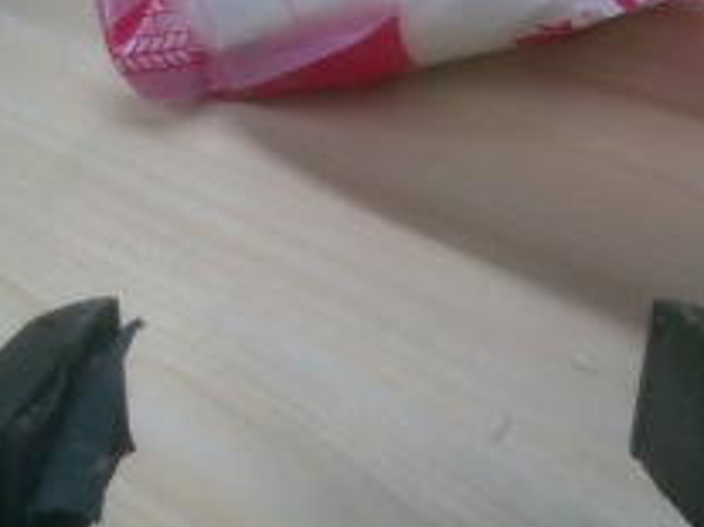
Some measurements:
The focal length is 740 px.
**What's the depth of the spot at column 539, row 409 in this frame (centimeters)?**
Close to 13.9 centimeters.

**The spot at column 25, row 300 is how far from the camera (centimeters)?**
About 16.5 centimeters from the camera.

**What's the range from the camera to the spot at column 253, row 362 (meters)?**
The camera is 0.150 meters from the spot at column 253, row 362.

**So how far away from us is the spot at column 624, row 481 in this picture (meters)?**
0.130 meters from the camera.

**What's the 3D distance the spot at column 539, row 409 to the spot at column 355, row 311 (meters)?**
Looks like 0.042 meters.

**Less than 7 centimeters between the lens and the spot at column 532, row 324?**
no

